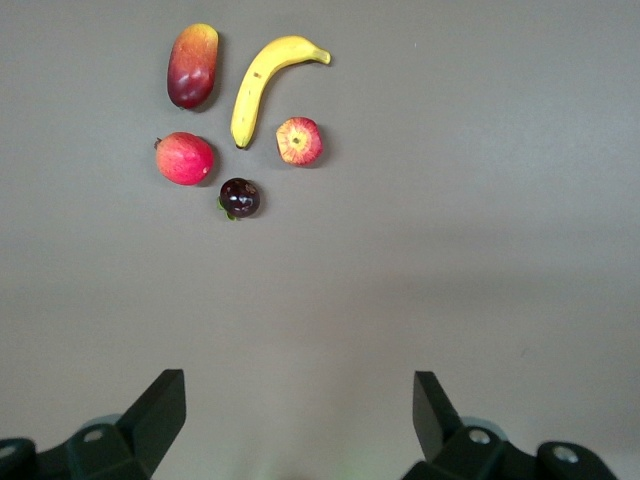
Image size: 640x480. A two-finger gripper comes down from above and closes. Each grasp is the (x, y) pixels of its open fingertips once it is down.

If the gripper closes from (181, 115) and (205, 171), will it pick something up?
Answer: No

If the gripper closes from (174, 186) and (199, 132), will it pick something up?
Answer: Yes

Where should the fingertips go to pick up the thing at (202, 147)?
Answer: [[183, 189], [188, 128]]

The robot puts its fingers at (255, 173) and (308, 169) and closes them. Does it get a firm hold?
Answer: No

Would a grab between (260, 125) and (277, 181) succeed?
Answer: No

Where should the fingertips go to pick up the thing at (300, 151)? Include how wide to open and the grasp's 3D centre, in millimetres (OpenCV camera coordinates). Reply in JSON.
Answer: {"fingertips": [[278, 163], [322, 122]], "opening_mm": 88, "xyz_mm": [-34, -150, 574]}

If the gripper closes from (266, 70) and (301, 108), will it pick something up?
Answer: No

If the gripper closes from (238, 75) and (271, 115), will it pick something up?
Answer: Yes

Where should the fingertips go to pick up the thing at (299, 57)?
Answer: [[247, 64], [274, 93]]

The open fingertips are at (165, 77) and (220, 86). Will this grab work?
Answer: Yes

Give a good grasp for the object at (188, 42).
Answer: [[166, 61], [223, 73]]

